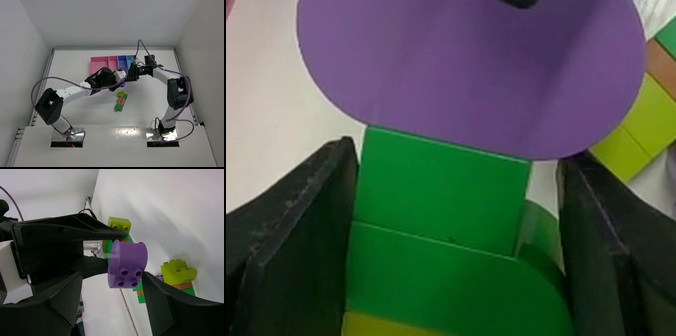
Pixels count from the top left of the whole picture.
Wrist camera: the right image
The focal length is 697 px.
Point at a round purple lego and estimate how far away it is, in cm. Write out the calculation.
Location: (468, 43)
Endpoints: (298, 8), (644, 73)
Size in the image = sqrt((644 - 298)^2 + (73 - 8)^2) = 352 px
Physical size: about 6.2 cm
Depth = focal length * physical size / size in the image = 697 * 6.2 / 352 = 12.3 cm
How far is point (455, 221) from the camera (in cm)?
12.9
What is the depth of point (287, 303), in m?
0.094
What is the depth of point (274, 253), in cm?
8.9
